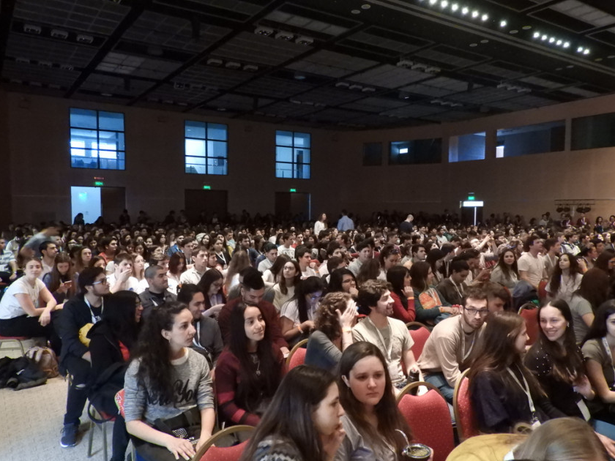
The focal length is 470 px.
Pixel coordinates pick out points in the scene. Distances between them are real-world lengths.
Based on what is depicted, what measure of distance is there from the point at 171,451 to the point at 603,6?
1154 centimetres

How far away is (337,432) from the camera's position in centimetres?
182

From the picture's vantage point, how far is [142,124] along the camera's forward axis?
71.6 ft

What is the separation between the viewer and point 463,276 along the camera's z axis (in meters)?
5.81

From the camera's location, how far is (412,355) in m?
3.69

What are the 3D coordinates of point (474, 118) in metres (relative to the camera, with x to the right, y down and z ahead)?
(8.14, -5.48, 22.86)

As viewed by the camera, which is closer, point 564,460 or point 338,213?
point 564,460

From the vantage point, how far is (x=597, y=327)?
3372 millimetres

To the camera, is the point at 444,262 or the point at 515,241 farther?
the point at 515,241

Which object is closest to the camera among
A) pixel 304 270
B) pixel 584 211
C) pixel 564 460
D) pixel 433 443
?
pixel 564 460

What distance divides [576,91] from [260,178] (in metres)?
15.0

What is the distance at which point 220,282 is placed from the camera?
5236 mm

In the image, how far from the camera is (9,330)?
5280 mm

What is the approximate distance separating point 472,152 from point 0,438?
23.4 metres

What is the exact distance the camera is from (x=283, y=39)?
1204 cm

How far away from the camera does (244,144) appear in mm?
24572

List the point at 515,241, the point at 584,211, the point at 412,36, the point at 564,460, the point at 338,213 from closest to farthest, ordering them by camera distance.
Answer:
the point at 564,460, the point at 515,241, the point at 412,36, the point at 584,211, the point at 338,213

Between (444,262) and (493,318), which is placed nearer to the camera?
(493,318)

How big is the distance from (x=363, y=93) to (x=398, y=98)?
5.32 feet

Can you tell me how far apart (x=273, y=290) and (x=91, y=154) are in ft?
59.9

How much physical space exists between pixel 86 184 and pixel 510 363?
21.2m

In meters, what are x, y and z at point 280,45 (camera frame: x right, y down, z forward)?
(-0.70, -4.93, 12.63)

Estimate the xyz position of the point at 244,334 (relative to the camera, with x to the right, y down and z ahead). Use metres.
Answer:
(-0.41, 0.68, 3.06)
